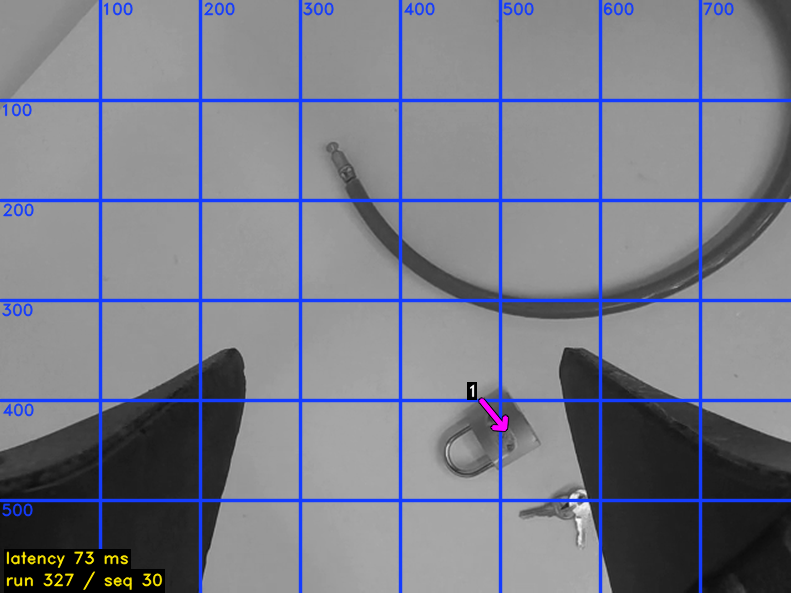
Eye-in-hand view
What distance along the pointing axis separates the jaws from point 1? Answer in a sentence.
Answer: Point 1 is 2.5 inches ahead.
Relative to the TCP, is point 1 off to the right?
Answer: Yes
